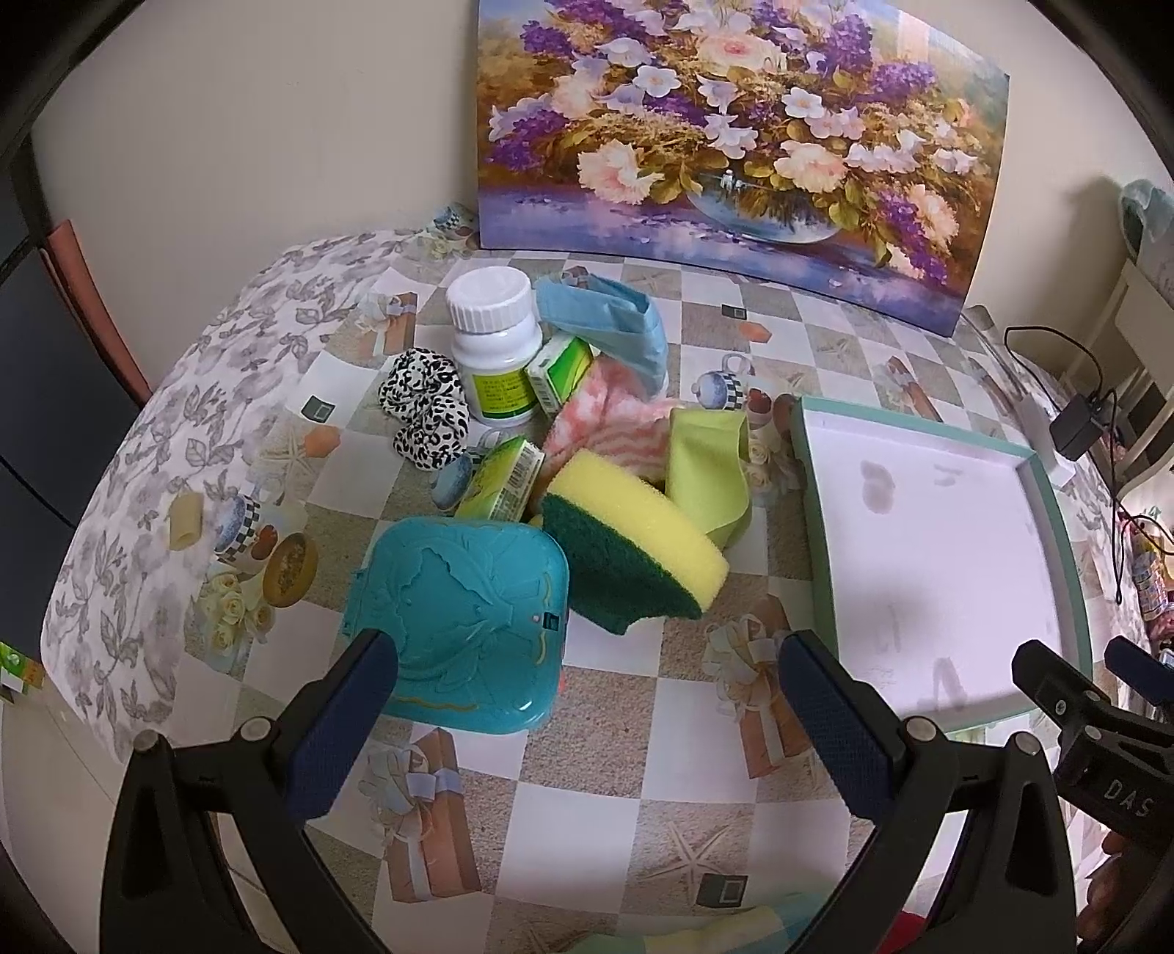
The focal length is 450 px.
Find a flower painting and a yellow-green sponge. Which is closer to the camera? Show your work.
Flower painting: at (741, 139), depth ~ 32.3 cm
Yellow-green sponge: at (631, 539), depth ~ 15.8 cm
Comparison: 15.8 < 32.3
Answer: yellow-green sponge
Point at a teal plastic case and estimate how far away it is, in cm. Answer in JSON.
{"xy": [462, 624], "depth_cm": 15.2}
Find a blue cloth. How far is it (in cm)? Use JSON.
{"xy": [616, 323], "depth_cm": 23.2}
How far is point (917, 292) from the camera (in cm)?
38.2
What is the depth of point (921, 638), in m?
0.23
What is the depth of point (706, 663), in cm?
23.0
